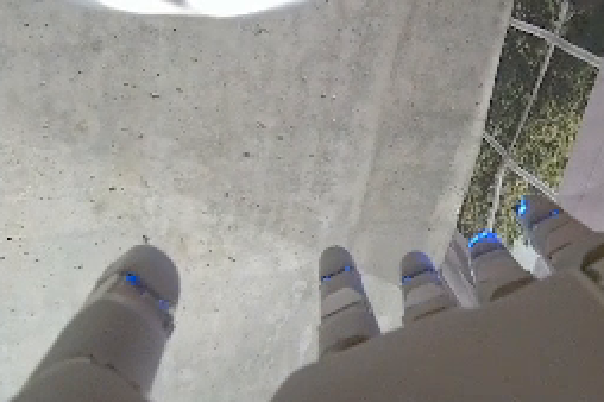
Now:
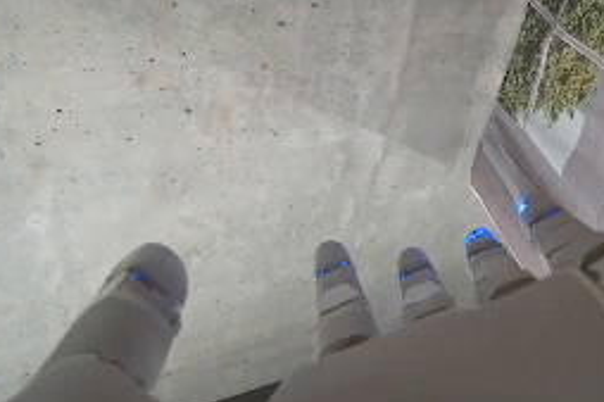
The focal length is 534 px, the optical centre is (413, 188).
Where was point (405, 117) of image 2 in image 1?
[366, 244]
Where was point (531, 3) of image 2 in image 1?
[485, 138]
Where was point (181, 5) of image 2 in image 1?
[148, 137]
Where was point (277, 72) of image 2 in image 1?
[239, 201]
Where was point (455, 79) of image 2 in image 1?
[415, 208]
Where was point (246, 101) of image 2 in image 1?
[206, 228]
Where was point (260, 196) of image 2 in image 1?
[214, 325]
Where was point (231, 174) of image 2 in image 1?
[186, 303]
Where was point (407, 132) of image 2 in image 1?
[368, 258]
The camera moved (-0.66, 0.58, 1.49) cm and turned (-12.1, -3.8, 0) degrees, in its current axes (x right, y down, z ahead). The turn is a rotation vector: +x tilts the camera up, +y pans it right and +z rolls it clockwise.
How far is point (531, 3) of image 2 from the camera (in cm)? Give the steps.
Same point in image 1: (485, 138)
Lens distortion: small, but non-square pixels can throw off triangulation
Depth by eye ≈ 92.1 cm
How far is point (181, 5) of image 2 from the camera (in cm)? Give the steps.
Same point in image 1: (148, 137)
Lens distortion: small, but non-square pixels can throw off triangulation
Depth by eye ≈ 72.7 cm
